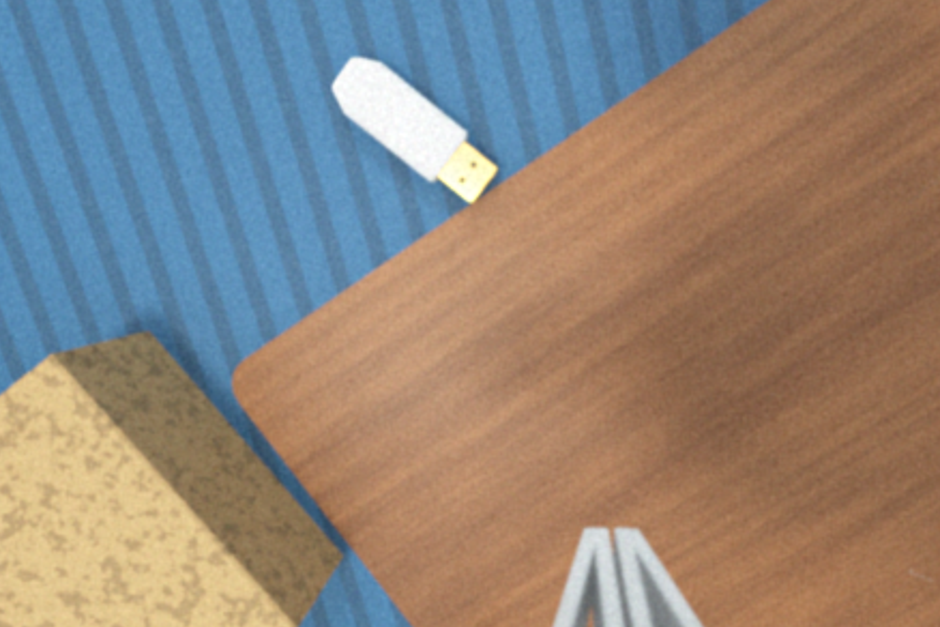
How far should the hand move laterally to line up with the USB stick at pixel (410,127), in centimetres? Just the number. Count right as positive. Answer: -4.7
How far should the hand move laterally to line up with the box at pixel (84,552), in centimetres? Just the number. Count right as positive. Answer: -12.6
How far should the hand move laterally to line up with the surface at (838,147), in centimetres? Just the number. Positive means right. Answer: +7.4
How far should the hand move laterally to line up with the surface at (792,486), in centimetres? Just the number. Count right as positive. Answer: +6.7
How far should the hand move laterally to line up with the surface at (157,65), in centimetres? Just the number. Count right as positive. Answer: -11.9
if the hand moves 2 cm straight ahead, does it still fall short of the box at pixel (84,552) Answer: Yes
Say the depth of the USB stick at pixel (410,127). Answer in centimetres. Just the number. Answer: 16.7
